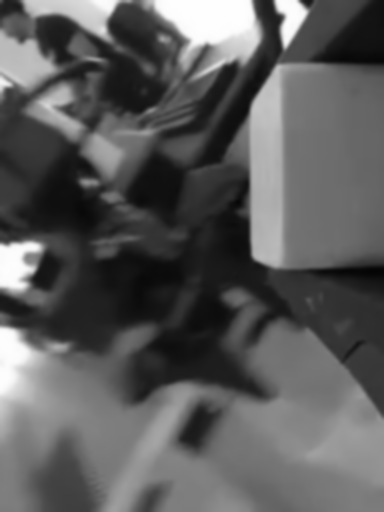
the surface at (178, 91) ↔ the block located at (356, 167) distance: 126.1 centimeters
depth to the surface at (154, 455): 54.5 centimeters
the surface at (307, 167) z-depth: 8.0 centimeters
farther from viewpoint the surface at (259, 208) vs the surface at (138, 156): The surface at (138, 156)
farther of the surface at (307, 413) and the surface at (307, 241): The surface at (307, 413)
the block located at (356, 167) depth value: 8.0 centimeters
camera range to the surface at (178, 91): 128.7 centimeters
